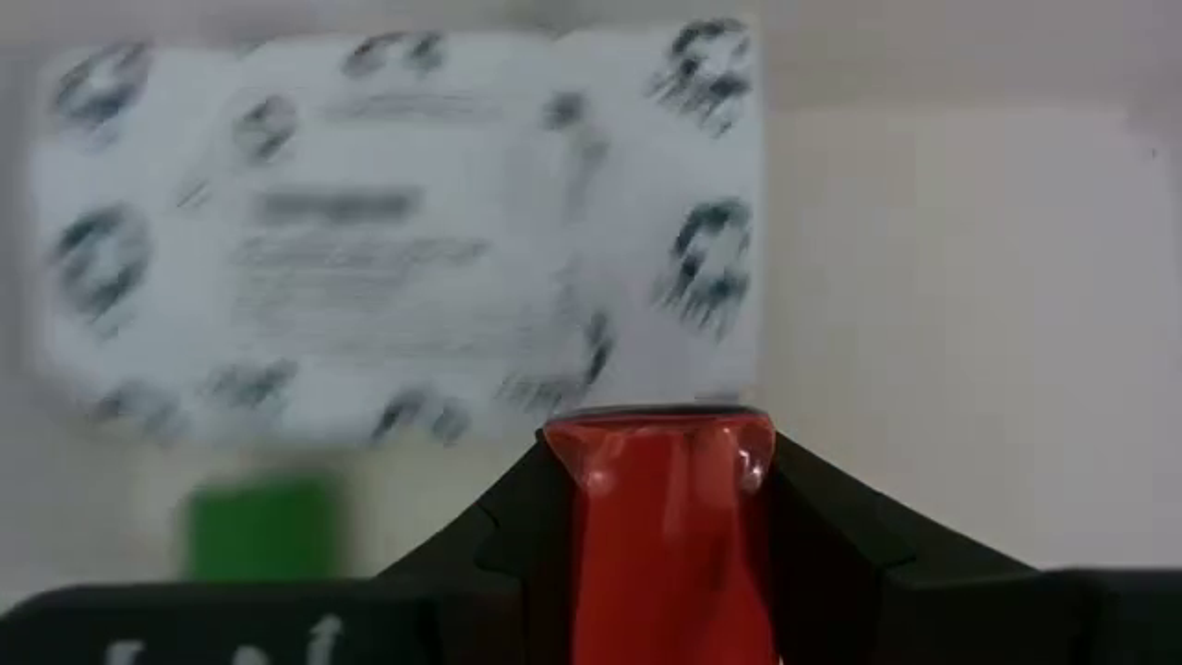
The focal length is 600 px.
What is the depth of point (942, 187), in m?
0.177
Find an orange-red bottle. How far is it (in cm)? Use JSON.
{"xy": [665, 527], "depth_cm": 7.9}
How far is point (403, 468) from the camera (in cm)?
17.2
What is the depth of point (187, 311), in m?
0.155
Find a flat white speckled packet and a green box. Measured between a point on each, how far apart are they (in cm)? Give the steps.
Flat white speckled packet: pixel (390, 222), depth ≈ 14.9 cm
Green box: pixel (259, 527), depth ≈ 16.3 cm
Difference across the image ≈ 9.1 cm
Depth difference = 16.3 − 14.9 = 1.4 cm
Distance = √(difference across the image² + depth difference²) = √(9.1² + 1.4²) = 9.2 cm
